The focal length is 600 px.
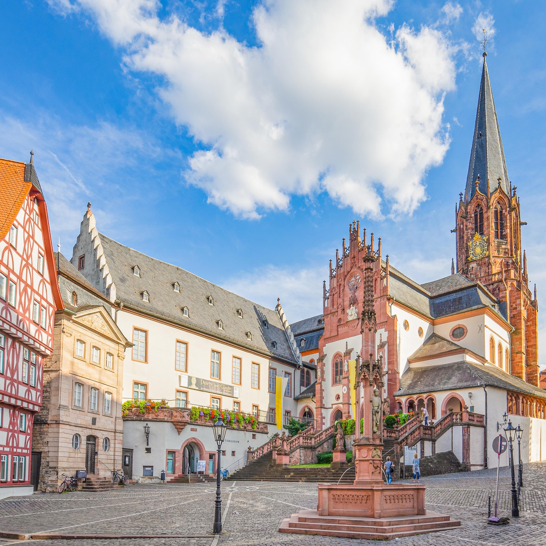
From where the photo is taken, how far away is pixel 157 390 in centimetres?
3859

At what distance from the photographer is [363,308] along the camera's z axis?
17312mm

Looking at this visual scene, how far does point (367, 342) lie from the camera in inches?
693

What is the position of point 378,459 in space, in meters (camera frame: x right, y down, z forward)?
(2.88, 5.09, 16.30)

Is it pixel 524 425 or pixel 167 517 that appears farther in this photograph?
pixel 524 425

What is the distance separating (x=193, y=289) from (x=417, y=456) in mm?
21922

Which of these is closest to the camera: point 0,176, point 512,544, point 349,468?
point 512,544

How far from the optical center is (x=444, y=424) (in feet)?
117

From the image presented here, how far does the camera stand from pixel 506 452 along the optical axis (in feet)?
123

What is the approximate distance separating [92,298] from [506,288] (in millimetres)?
40408

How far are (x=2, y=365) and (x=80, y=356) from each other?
628cm

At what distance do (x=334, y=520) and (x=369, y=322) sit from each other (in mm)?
5640

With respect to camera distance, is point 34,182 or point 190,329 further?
point 190,329

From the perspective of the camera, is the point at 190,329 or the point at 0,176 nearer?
the point at 0,176

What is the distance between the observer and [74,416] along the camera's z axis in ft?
97.2

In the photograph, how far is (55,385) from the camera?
28.8 m

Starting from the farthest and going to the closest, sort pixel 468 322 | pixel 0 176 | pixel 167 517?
pixel 468 322 → pixel 0 176 → pixel 167 517

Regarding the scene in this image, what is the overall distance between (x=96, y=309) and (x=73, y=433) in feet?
21.4

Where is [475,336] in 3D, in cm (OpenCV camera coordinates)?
(1640, 516, 4856)

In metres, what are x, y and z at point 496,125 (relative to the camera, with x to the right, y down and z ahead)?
(26.00, -17.19, 69.62)

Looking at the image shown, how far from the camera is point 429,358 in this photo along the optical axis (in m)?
45.7

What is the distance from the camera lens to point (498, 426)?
22.3 meters

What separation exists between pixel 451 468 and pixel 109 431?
19.3 meters
